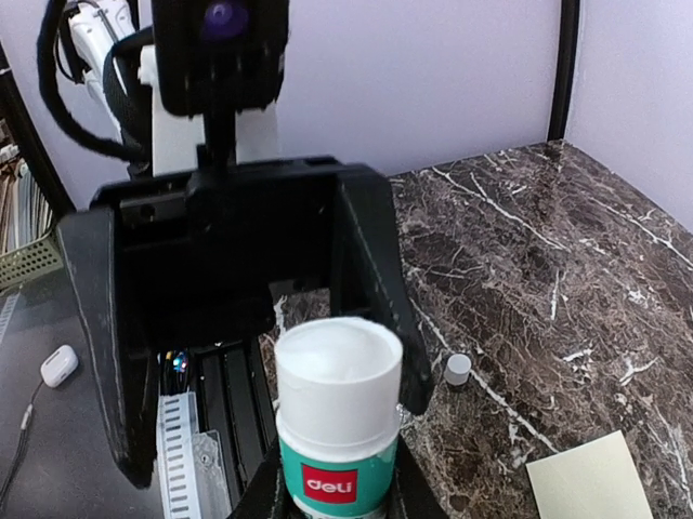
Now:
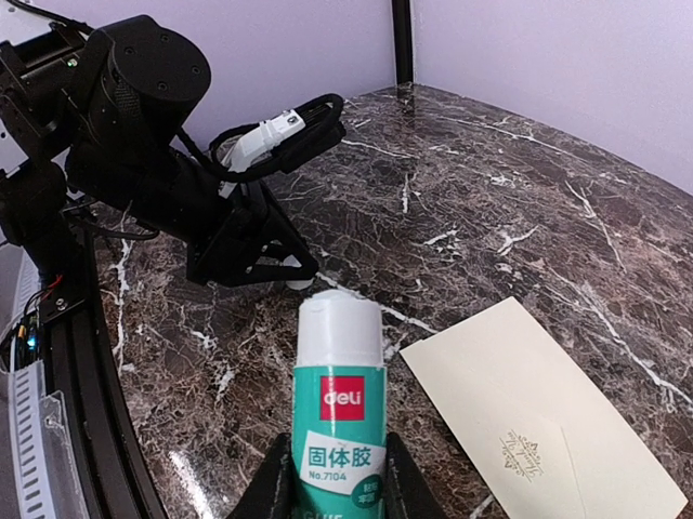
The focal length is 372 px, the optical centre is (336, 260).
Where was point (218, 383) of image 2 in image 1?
hidden
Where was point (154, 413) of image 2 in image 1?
hidden
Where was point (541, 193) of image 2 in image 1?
[668, 318]
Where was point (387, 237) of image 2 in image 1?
[534, 344]
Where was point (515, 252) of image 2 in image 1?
[633, 384]
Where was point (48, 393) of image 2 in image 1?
[202, 429]
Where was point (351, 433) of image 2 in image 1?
moved
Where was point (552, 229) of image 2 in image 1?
[667, 364]
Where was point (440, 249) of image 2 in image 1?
[575, 368]
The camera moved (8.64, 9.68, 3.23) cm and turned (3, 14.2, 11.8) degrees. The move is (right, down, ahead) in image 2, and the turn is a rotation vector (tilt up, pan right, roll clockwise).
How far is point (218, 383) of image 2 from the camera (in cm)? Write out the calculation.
In image 1: hidden, so can't triangulate
Estimated depth: about 25.6 cm
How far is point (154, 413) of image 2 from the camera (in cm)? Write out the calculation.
In image 1: hidden, so can't triangulate
Estimated depth: about 23.8 cm
